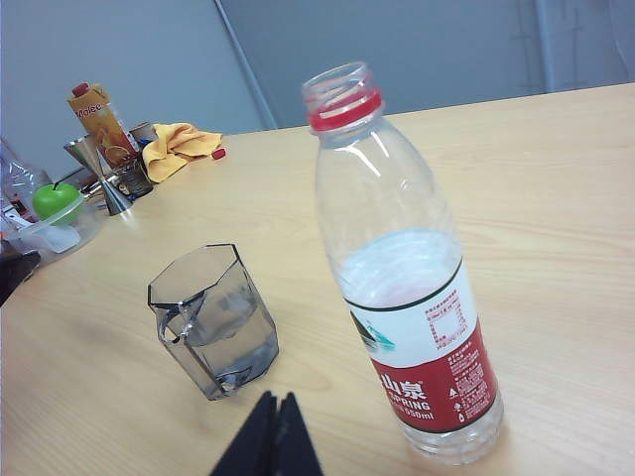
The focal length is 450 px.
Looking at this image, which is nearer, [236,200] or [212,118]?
[236,200]

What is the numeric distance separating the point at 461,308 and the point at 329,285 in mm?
254

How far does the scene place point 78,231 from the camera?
2.836ft

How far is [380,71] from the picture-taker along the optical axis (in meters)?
2.117

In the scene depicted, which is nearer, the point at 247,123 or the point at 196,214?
the point at 196,214

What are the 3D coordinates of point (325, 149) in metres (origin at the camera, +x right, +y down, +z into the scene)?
(0.001, -0.038, 0.197)

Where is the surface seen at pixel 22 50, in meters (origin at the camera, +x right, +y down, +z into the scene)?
(-1.048, -0.650, 1.569)

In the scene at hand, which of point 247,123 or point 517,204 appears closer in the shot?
point 517,204

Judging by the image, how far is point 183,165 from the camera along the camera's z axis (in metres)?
1.096

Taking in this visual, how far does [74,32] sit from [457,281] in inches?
77.39

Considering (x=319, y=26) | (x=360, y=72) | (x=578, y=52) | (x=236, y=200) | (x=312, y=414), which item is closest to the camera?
(x=360, y=72)

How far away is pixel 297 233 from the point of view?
584mm

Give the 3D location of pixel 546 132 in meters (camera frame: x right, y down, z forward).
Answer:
(0.283, -0.133, 0.577)

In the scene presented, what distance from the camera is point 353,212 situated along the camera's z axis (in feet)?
0.645

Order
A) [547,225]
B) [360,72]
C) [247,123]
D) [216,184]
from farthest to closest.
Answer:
[247,123]
[216,184]
[547,225]
[360,72]

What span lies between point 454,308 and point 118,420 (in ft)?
1.100

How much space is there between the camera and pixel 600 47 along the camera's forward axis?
1616 mm

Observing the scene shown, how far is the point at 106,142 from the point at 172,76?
3.762ft

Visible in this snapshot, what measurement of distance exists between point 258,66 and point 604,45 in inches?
63.78

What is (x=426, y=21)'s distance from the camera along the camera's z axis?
6.189 ft

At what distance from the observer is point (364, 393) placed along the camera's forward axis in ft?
1.088

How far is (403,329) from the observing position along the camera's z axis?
0.687 feet

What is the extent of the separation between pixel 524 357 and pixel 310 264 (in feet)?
0.839
